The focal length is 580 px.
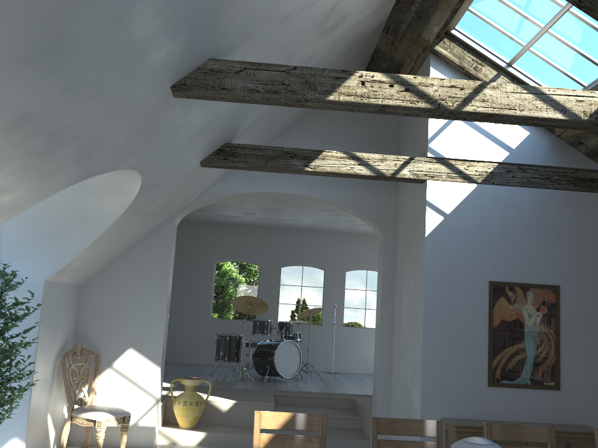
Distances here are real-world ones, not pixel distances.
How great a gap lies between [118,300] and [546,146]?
5115 millimetres

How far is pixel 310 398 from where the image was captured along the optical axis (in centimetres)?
840

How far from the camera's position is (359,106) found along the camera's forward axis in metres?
4.08

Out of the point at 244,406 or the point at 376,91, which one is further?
the point at 244,406

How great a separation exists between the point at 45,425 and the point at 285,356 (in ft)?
14.5

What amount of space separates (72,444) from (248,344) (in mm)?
4171

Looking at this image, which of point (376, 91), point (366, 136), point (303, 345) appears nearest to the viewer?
point (376, 91)

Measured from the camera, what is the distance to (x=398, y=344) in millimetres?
6695

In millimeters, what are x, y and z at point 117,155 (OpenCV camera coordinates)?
(-1353, -509, 4299)

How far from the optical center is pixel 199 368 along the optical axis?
11.0m

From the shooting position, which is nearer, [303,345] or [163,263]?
[163,263]

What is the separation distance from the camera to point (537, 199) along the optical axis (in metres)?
6.05

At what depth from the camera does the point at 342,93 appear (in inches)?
158

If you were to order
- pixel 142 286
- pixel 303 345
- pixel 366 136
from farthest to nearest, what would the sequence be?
1. pixel 303 345
2. pixel 366 136
3. pixel 142 286

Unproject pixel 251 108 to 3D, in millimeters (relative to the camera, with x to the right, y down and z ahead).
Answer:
(-456, -1110, 5544)

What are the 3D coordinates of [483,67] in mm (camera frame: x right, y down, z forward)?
(1941, -1646, 6117)

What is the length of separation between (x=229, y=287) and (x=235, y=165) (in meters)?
6.60

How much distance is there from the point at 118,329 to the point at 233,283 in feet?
17.9

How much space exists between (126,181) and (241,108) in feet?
4.06

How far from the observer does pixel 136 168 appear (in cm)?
478

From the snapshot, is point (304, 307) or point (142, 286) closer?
point (142, 286)

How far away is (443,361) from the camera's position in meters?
5.72

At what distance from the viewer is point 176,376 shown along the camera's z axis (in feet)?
30.8
